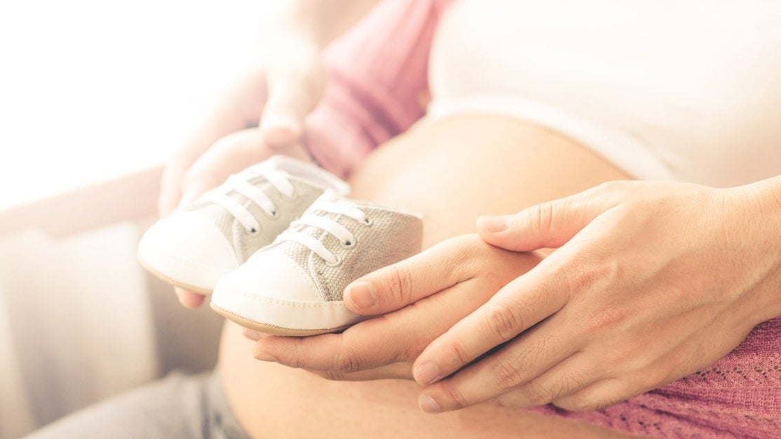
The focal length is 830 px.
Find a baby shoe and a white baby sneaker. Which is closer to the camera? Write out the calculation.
Baby shoe: pixel (315, 268), depth ≈ 35.0 cm
White baby sneaker: pixel (233, 222), depth ≈ 38.9 cm
Compare the depths: 35.0 < 38.9
Answer: baby shoe
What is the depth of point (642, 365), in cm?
34.2
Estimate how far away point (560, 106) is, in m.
0.492
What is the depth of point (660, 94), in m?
0.463
